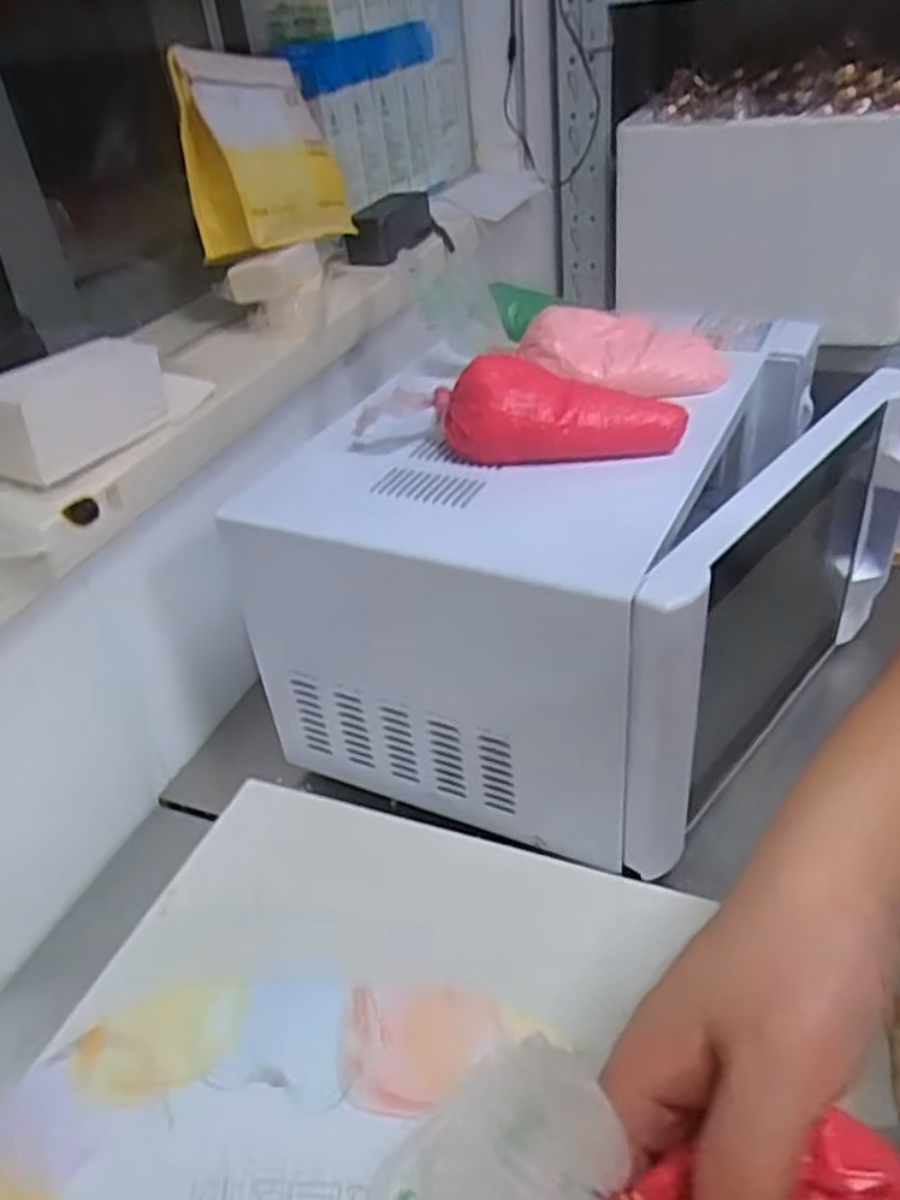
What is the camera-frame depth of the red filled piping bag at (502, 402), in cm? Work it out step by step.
Edges: (360, 415), (689, 413)
True size across the line of sight: about 23.3 cm
Size in pixels = sqrt((689 - 360)^2 + (415 - 413)^2) = 329 px
Focal length: about 870 px
Distance from the camera = focal length * true size / size in pixels = 870 * 23.3 / 329 = 61.6 cm
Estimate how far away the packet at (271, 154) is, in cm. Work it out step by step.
Edges: (178, 45), (226, 262)
True size across the line of sight: about 20.8 cm
Size in pixels = sqrt((226 - 178)^2 + (262 - 45)^2) = 222 px
Distance from the camera = focal length * true size / size in pixels = 870 * 20.8 / 222 = 81.5 cm
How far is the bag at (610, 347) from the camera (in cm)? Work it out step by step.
Edges: (527, 328), (725, 378)
True size across the line of sight: about 16.2 cm
Size in pixels = sqrt((725 - 527)^2 + (378 - 328)^2) = 204 px
Distance from the camera = focal length * true size / size in pixels = 870 * 16.2 / 204 = 69.1 cm
